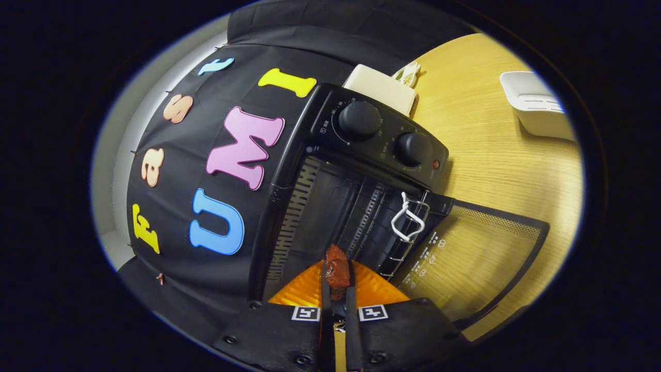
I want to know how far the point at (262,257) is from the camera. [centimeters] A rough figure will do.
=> 14 cm
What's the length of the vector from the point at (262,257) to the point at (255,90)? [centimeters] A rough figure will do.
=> 90 cm
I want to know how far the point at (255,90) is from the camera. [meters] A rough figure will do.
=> 0.64 m
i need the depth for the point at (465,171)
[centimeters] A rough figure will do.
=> 16 cm
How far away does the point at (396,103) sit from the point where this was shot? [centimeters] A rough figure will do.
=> 28 cm
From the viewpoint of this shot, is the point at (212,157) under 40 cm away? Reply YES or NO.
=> NO
